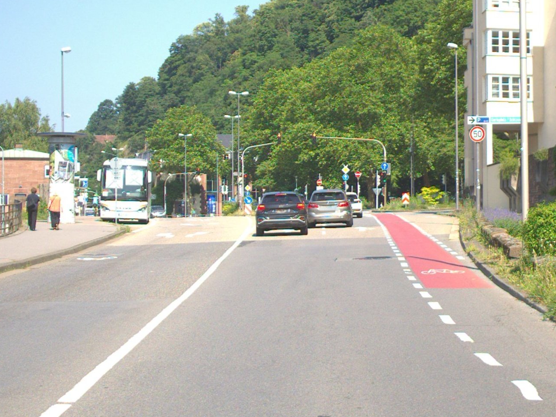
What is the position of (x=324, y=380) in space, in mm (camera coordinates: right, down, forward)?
(383, 1412, 12170)

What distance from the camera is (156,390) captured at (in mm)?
11563

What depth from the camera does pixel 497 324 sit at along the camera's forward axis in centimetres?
1726

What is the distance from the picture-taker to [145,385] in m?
11.8

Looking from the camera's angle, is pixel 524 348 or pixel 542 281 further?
pixel 542 281

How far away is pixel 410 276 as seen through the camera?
25.9 meters

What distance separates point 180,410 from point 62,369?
2.54 metres

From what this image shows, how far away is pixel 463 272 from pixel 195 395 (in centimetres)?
1652

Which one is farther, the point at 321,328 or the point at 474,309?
the point at 474,309

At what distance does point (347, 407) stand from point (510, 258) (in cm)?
1821

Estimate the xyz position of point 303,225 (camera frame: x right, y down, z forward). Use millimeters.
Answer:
(869, 580, 49751)

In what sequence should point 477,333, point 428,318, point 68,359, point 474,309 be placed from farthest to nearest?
point 474,309
point 428,318
point 477,333
point 68,359

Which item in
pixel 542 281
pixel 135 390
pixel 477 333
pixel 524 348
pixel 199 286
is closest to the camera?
pixel 135 390

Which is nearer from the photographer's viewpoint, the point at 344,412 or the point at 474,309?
the point at 344,412

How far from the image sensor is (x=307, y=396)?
11131 mm

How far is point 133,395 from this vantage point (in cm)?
1122

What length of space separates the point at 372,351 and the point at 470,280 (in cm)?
1064

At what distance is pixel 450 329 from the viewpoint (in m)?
16.6

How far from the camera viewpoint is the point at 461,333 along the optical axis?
16.1 meters

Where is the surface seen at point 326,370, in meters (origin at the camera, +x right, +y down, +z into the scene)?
(0.43, 1.41, 12.96)

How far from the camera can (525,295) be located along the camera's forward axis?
21.2 m

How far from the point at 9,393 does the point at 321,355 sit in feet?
12.3

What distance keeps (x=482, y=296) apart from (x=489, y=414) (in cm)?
1117
